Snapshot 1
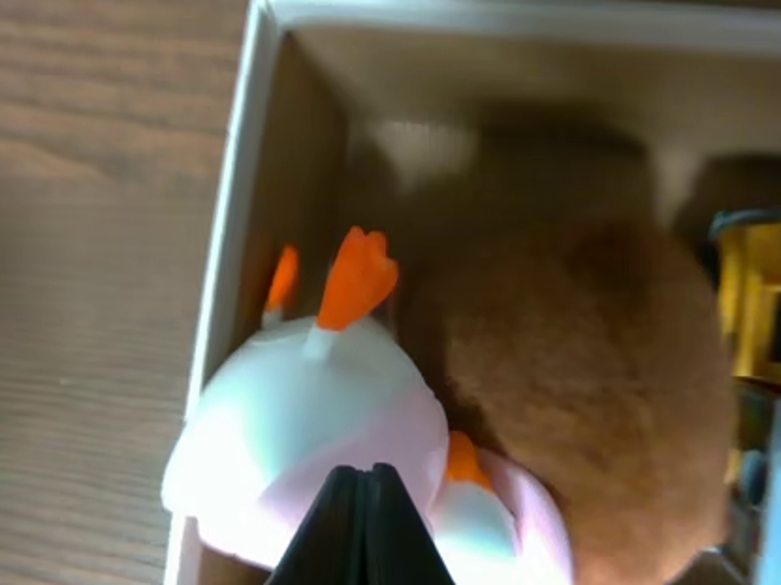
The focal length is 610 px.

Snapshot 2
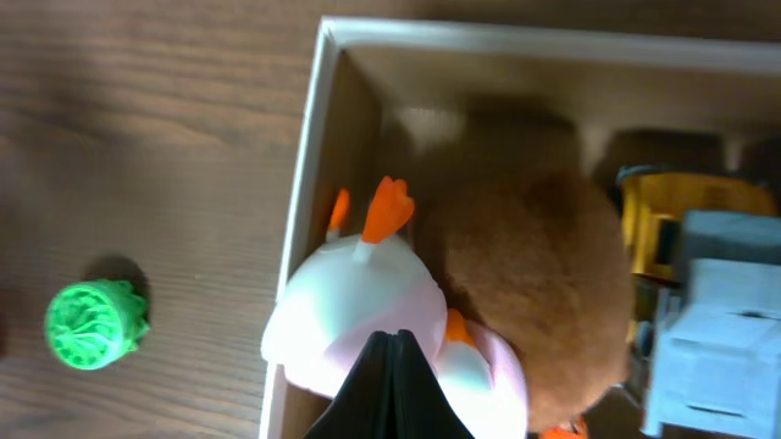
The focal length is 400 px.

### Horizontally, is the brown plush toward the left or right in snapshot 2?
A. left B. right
B.

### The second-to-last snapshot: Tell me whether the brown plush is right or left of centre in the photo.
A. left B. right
B.

